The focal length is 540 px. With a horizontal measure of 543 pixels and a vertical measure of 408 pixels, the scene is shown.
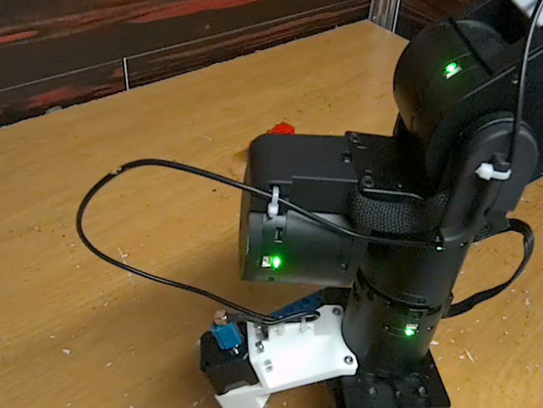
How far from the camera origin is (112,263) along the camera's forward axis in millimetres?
525

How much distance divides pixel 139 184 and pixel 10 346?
223mm

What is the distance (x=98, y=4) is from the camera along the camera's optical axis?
2.340ft

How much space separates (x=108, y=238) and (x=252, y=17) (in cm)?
46.7

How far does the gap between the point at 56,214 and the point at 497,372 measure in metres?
0.455

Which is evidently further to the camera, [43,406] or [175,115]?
[175,115]

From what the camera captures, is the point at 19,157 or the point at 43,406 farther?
the point at 19,157

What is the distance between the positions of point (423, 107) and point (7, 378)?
1.222 feet

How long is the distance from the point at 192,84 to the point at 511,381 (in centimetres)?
56.8

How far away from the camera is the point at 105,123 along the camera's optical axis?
71.1 centimetres

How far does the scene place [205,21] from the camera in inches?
32.43

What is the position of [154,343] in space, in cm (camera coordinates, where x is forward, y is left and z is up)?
(45.6, 9.7, -11.2)

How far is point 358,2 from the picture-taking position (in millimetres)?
1024

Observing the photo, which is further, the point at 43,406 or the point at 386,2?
the point at 386,2

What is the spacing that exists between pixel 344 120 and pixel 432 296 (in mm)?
494

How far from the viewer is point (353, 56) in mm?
908

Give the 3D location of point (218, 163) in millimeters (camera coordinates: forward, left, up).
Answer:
(656, 60, 42)

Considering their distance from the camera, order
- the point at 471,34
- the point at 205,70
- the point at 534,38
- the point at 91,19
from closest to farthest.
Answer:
the point at 534,38, the point at 471,34, the point at 91,19, the point at 205,70

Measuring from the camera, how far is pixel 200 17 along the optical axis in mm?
817

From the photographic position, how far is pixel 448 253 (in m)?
0.266

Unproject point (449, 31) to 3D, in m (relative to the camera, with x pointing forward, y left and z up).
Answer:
(0.253, -0.084, 0.074)

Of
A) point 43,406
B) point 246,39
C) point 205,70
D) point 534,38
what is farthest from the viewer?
point 246,39

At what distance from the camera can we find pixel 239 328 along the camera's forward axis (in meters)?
0.326
